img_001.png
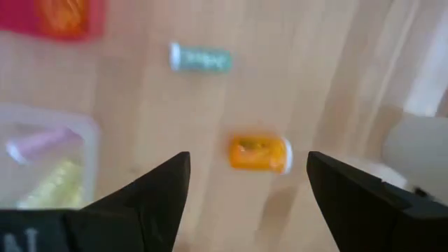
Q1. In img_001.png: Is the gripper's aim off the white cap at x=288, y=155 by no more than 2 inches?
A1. No.

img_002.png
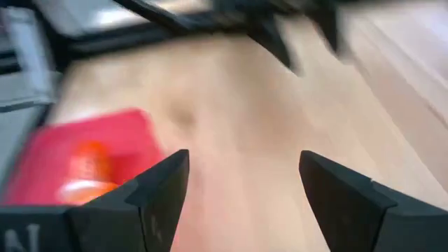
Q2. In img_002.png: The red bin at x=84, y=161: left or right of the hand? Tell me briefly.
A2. Easy: left.

